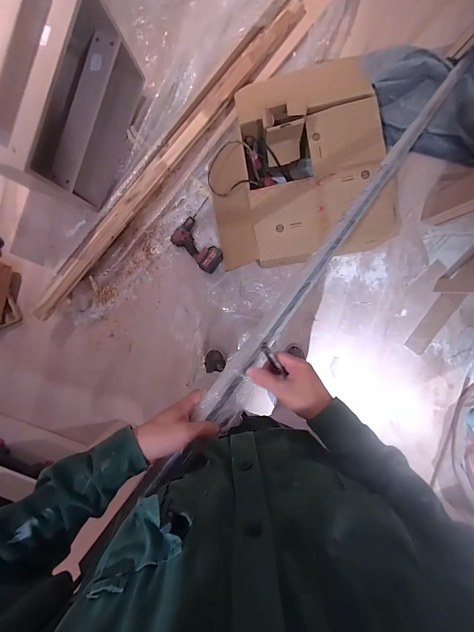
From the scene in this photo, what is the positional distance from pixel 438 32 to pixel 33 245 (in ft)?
6.121

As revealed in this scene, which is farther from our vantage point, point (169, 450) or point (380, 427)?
point (380, 427)

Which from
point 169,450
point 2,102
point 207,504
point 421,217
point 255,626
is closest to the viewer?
point 255,626

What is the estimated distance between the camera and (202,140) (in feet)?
4.093

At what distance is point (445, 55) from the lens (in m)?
1.099

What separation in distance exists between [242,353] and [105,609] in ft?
1.142

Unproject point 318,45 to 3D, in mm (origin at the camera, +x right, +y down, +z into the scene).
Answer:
(308, -1029, 1137)

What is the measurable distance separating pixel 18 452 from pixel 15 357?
0.421 meters

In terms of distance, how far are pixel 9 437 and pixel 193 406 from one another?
1.382 m

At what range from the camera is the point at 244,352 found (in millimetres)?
511

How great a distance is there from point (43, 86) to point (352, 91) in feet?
3.228

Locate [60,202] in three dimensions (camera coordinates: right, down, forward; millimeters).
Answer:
(-787, -505, 1335)

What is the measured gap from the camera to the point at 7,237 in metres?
1.400

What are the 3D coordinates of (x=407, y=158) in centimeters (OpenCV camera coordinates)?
(68.8, -63.5, 120.7)

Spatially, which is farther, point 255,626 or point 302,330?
point 302,330

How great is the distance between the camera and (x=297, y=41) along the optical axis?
1205 mm

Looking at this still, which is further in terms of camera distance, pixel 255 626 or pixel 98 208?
pixel 98 208

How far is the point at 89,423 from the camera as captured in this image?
1382mm

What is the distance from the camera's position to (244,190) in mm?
1074

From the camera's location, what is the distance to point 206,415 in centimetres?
45.1

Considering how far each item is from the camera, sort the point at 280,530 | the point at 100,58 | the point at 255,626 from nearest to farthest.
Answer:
the point at 255,626, the point at 280,530, the point at 100,58

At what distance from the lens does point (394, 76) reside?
1.140m

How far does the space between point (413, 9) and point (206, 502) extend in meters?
1.751
